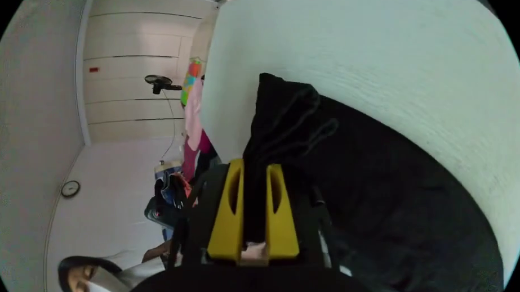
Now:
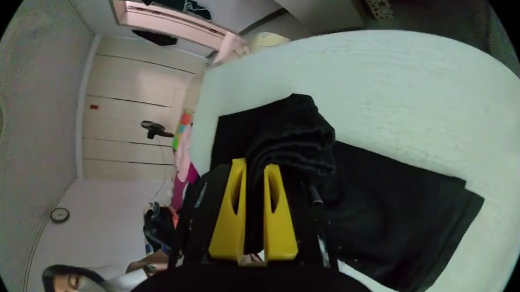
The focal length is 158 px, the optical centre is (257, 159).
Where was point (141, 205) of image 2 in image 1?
[152, 164]
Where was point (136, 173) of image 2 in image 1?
[145, 130]
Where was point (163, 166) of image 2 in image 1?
[172, 121]
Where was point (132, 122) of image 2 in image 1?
[136, 78]
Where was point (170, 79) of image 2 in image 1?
[175, 27]
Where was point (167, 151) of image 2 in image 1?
[175, 104]
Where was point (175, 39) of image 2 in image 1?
out of view
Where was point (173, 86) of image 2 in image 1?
[178, 34]
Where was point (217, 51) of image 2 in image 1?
out of view
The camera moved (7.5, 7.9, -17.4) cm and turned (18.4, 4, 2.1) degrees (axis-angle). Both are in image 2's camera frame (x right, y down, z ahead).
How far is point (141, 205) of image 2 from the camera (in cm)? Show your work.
Same point in image 1: (152, 164)
Lens distortion: too large to triangulate
Depth: about 286.0 cm
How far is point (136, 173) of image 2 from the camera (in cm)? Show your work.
Same point in image 1: (145, 130)
Lens distortion: too large to triangulate
Depth: about 289.6 cm
